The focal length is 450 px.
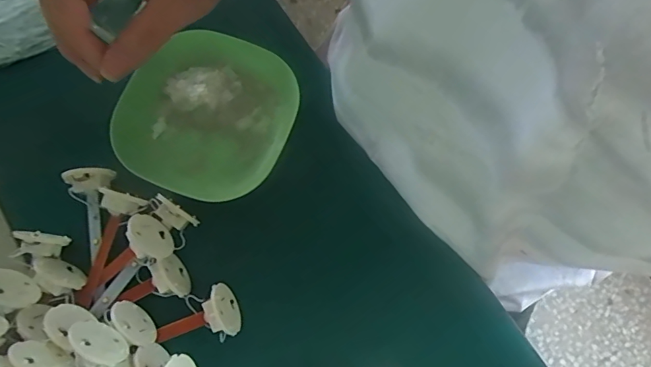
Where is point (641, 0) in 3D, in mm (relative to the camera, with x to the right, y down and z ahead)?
(104, -60, 150)

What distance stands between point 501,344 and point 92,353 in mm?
307

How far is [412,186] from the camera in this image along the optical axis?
35.4 cm

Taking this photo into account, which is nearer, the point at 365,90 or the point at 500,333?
the point at 365,90

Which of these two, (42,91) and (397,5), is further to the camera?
(42,91)

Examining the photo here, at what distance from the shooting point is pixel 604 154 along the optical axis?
0.632 ft

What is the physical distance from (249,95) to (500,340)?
306 mm

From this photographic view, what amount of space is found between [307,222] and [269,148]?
0.259 feet

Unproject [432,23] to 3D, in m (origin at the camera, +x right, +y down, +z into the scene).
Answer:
(0.056, -0.082, 0.234)

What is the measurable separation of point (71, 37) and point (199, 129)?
169 mm

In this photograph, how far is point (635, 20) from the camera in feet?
0.502

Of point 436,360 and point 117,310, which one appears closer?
point 117,310

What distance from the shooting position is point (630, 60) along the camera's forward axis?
0.526 feet

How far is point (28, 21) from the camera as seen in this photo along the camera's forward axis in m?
0.411

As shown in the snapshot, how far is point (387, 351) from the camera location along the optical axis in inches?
15.27

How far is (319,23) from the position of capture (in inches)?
54.17

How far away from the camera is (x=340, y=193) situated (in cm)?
43.4

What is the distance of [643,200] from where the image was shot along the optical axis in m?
0.197

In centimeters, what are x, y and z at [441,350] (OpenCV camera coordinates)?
(9.8, 14.1, 38.3)

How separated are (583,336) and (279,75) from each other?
1.053m

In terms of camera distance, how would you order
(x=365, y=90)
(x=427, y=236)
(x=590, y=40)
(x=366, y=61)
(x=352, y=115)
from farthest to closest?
(x=427, y=236)
(x=352, y=115)
(x=365, y=90)
(x=366, y=61)
(x=590, y=40)

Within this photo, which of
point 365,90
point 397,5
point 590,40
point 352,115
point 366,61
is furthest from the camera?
point 352,115

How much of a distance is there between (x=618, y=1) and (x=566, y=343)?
3.691ft
